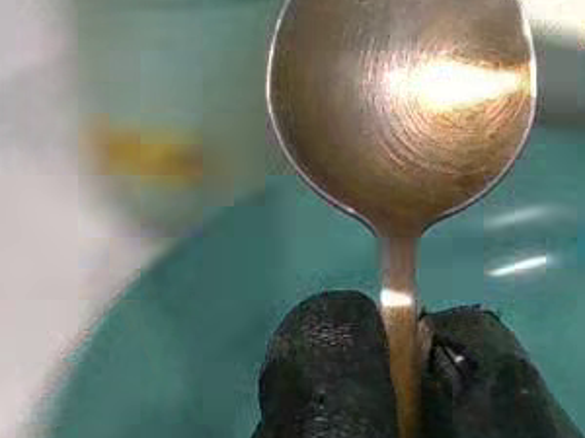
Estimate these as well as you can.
Tell me how far it is between the spoon at column 398, row 73 and the spot at pixel column 80, row 255. Give it in cm. 14.3
does the spot at pixel column 418, row 16 exceed 8.6 centimeters in distance from the camera
(yes/no) yes
